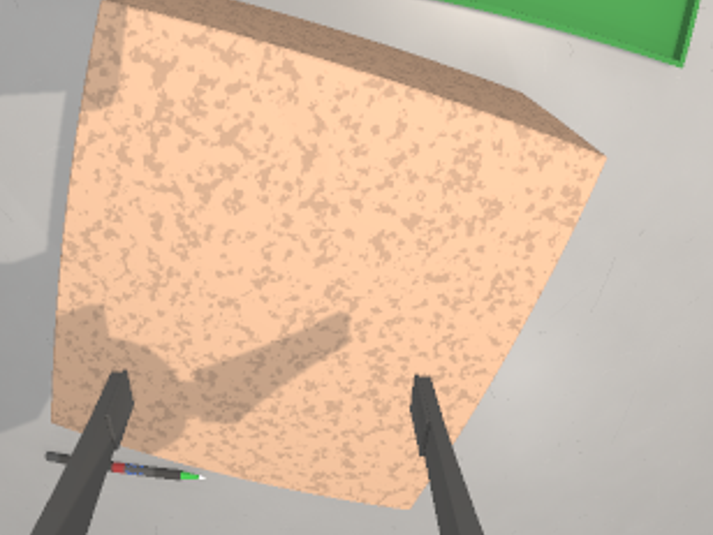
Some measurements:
What lateral offset do the fingertips have to make up to be aligned with the pen?
left 11 cm
Which of the box at column 297, row 242 and the point at column 508, row 510 is closer to the fingertips?
the box at column 297, row 242
Left/right offset of the point at column 348, row 140 with respect to the end effector?
right 2 cm
